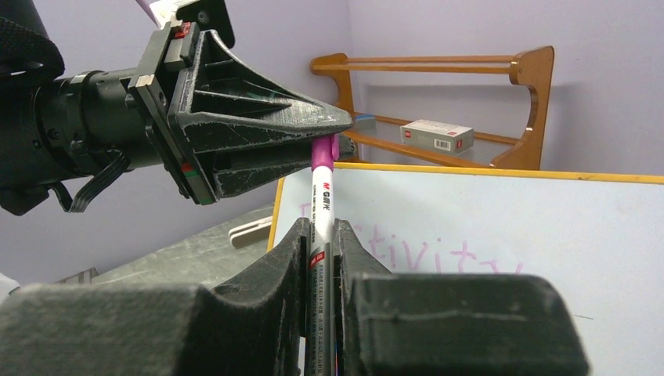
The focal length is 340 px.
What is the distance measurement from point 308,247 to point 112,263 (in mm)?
723

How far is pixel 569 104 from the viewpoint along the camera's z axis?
527mm

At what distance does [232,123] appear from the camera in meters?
0.16

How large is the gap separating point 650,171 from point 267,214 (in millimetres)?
690

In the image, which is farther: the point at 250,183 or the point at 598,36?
the point at 598,36

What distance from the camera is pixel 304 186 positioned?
1.166 ft

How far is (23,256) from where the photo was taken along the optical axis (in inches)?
23.63

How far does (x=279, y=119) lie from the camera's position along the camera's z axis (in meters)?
0.17

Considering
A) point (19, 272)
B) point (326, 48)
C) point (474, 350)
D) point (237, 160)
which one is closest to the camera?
point (474, 350)

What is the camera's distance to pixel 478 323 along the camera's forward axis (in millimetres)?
33

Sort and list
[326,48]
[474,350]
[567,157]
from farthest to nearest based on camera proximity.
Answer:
1. [326,48]
2. [567,157]
3. [474,350]

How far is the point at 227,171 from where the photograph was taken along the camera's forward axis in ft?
0.59

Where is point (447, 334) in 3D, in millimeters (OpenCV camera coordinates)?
(10, 14, 32)

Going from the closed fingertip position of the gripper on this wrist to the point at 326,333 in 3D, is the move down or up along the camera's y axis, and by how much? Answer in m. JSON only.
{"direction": "down", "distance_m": 0.027}

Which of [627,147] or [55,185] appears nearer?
[55,185]

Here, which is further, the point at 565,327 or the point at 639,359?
the point at 639,359

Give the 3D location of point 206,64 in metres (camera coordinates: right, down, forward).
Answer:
(-0.076, -0.070, 0.194)

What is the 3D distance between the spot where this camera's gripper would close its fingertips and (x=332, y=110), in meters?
0.07

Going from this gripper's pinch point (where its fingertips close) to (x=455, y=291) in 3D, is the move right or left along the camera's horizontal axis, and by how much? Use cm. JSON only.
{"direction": "right", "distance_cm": 1.8}

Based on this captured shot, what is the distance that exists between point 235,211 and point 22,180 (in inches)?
24.64

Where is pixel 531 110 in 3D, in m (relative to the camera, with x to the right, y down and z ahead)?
(0.293, -0.114, 0.512)

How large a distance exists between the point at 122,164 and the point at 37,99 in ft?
0.17

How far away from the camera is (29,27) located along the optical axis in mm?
171

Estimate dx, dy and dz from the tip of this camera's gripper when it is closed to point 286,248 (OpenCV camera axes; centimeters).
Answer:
(-1.1, 0.2, -3.9)

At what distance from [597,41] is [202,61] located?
54.0 cm

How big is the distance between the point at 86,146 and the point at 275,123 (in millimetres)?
102

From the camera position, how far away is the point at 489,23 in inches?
22.79
